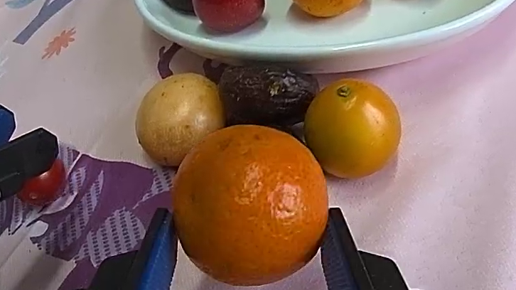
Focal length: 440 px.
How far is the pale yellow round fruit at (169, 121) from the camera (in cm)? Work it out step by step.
Real span ≈ 4.3 cm
Opposite edges: (141, 146), (214, 84)
Span in pixels = √((214 - 141)² + (146 - 84)²) = 96 px
Depth = focal length · real span / span in pixels = 440 · 4.3 / 96 = 19.7 cm
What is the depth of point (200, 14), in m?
0.243
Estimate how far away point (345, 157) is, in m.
0.156
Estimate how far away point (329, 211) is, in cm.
11.6
